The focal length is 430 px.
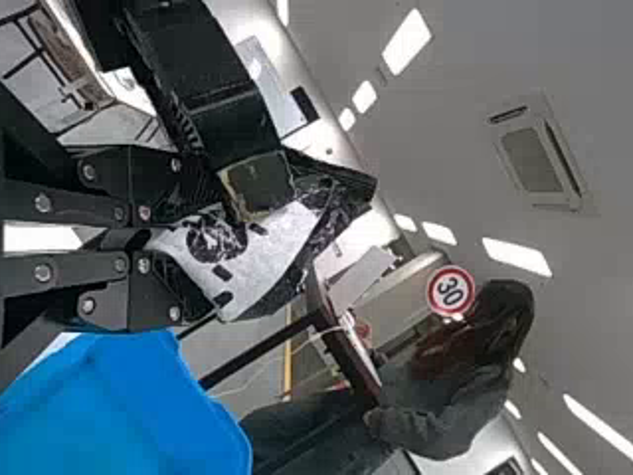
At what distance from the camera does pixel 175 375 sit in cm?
52.1

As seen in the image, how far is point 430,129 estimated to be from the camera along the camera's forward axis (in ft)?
15.33

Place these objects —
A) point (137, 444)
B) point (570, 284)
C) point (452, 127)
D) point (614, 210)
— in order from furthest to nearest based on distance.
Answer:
point (452, 127) > point (570, 284) > point (614, 210) > point (137, 444)

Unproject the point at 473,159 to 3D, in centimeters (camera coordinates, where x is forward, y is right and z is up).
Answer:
(410.3, 156.0, 77.5)

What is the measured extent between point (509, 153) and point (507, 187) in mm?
461

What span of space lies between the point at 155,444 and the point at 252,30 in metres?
7.77

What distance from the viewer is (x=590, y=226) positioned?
295.8 centimetres

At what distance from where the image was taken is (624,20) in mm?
1885

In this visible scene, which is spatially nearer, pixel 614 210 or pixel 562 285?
pixel 614 210

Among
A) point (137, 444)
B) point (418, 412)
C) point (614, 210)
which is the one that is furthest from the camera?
point (614, 210)

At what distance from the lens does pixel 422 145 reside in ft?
16.76

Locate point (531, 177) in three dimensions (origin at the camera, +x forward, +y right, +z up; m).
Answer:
(3.329, 1.753, 0.494)

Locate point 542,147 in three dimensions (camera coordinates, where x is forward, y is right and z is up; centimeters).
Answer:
(297.6, 166.1, 66.2)

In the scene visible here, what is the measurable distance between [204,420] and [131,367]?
105 mm

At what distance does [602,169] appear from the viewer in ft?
8.30

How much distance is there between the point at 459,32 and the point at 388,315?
4.80 meters

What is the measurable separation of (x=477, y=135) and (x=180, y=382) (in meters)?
3.82

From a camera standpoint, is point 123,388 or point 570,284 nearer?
point 123,388

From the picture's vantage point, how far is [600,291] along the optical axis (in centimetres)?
327.5

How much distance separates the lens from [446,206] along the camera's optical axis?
5557 millimetres

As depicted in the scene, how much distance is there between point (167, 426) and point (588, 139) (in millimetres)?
2860

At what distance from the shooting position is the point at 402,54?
4.27 m

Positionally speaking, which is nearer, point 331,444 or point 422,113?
point 331,444
